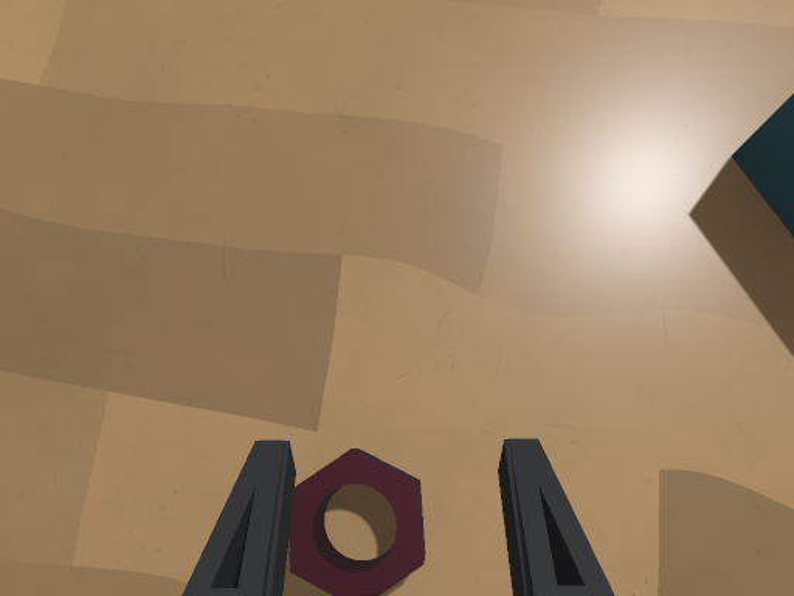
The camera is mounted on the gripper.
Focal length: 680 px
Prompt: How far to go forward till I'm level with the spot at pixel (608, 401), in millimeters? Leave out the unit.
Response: 68

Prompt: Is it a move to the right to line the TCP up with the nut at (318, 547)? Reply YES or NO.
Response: NO.

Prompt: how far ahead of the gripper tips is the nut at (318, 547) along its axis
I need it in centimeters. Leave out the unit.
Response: 2.5

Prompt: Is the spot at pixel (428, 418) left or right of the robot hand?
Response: right

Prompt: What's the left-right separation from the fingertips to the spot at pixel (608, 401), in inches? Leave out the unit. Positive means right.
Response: 2.7

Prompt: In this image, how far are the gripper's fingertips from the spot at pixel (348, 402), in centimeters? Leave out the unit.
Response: 11.1

